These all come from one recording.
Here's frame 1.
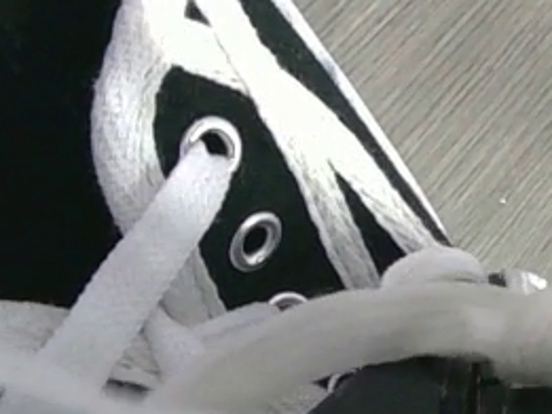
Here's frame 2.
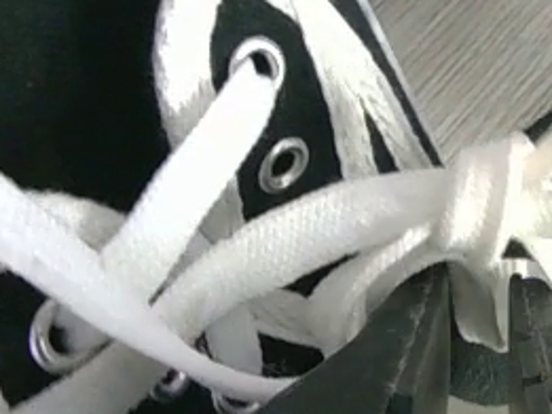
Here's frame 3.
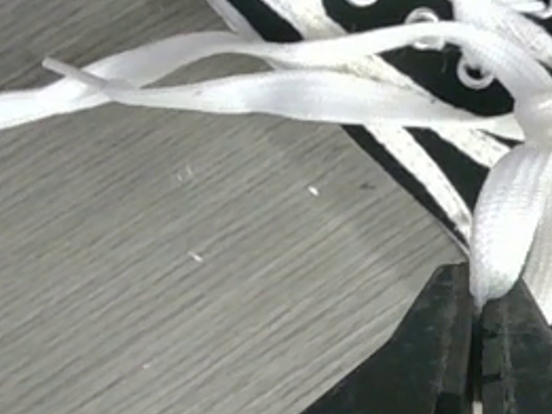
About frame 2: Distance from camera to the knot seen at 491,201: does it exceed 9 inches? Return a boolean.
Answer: false
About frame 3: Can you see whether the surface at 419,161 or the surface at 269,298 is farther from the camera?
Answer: the surface at 269,298
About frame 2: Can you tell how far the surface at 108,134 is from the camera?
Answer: around 4.3 inches
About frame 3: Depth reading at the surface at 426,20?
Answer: around 7.3 inches
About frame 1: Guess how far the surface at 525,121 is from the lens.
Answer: around 9.3 inches
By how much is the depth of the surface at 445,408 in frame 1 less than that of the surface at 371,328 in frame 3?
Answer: 7.2 inches
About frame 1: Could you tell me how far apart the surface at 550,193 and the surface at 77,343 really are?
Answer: around 7.0 inches
